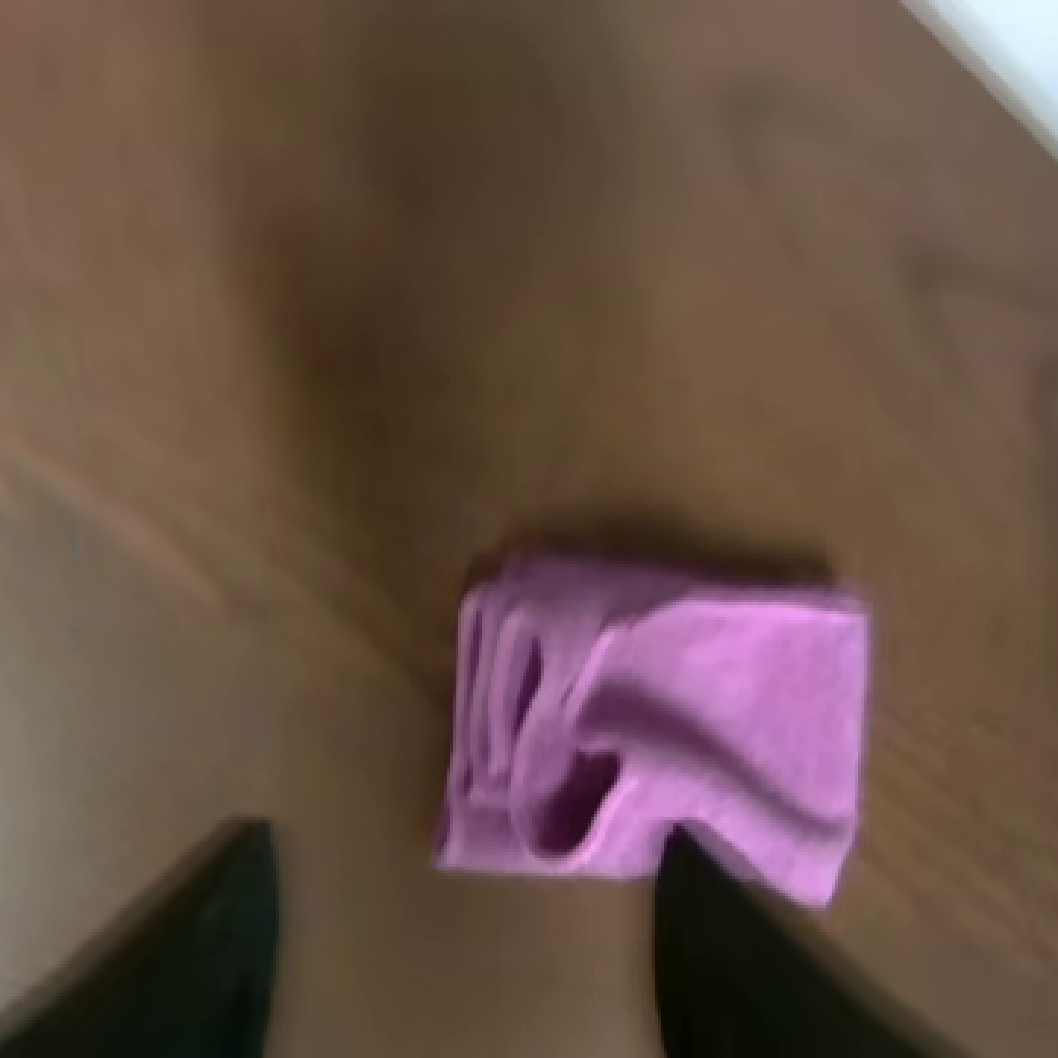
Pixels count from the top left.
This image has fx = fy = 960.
Could you tell me the width of the purple cloth at pixel (662, 689), in cm? Number only.
Answer: 9.8
